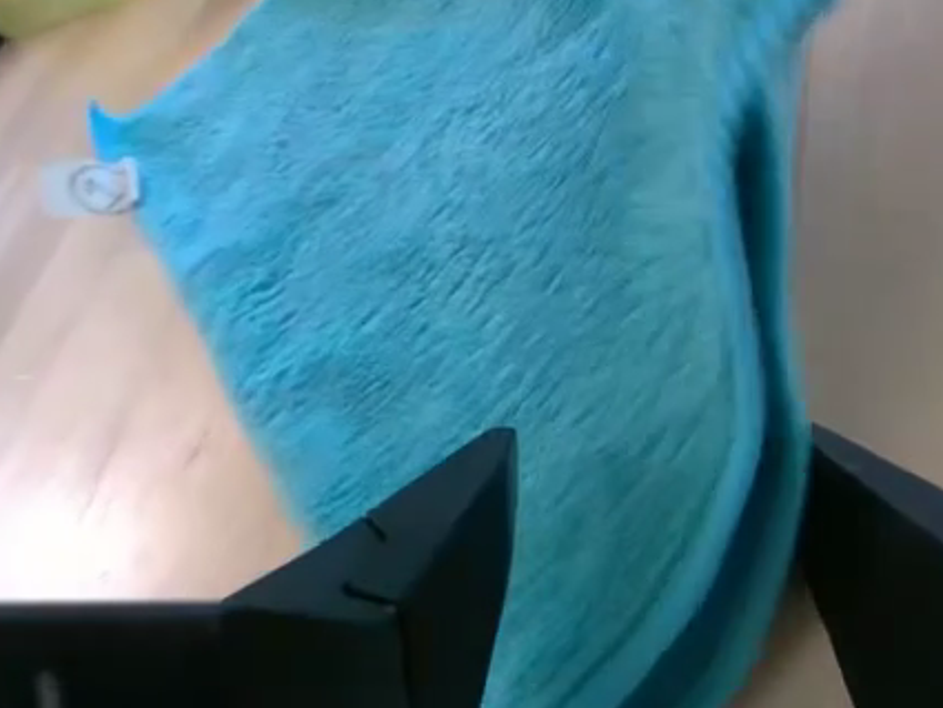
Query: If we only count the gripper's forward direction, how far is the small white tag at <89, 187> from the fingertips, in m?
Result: 0.187 metres
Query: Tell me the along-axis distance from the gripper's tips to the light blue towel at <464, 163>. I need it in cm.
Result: 8.1 centimetres
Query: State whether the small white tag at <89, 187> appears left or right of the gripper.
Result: left
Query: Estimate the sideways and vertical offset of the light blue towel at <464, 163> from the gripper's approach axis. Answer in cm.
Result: left by 3.8 centimetres / up by 3.8 centimetres
